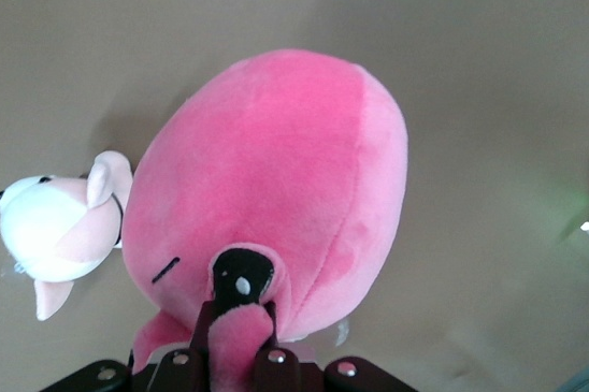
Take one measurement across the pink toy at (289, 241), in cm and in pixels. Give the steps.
Physical size ≈ 12.6 cm
Opposite edges: (142, 159), (369, 286)
Size in the image = sqrt((369 - 142)^2 + (286 - 159)^2) = 260 px
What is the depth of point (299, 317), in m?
0.166
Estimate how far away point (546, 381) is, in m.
0.669
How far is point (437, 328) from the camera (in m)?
0.628
